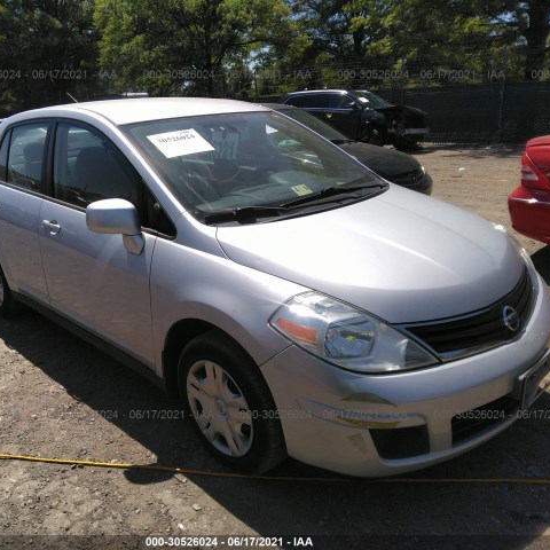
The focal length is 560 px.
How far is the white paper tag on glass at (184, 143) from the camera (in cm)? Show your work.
Edge pixels: (147, 136), (214, 149)
Physical size ≈ 38.1 cm
Size in pixels = sqrt((214 - 147)^2 + (149 - 136)^2) = 68 px
Depth = focal length * physical size / size in pixels = 560 * 38.1 / 68 = 313.8 cm
